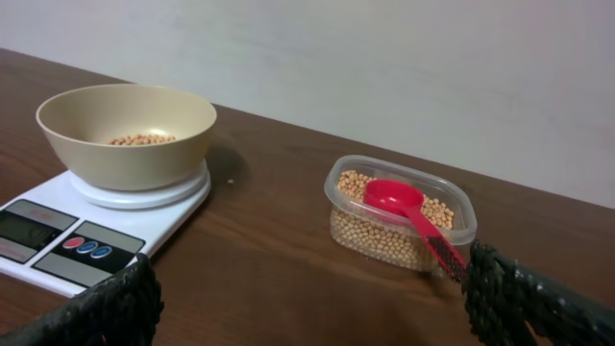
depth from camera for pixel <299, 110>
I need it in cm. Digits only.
62.3
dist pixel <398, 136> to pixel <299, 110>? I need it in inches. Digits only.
7.9
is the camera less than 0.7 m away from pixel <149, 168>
Yes.
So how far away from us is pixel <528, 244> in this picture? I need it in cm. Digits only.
42.5
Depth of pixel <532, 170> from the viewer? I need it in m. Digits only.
0.577
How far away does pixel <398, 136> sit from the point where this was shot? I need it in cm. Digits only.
60.4
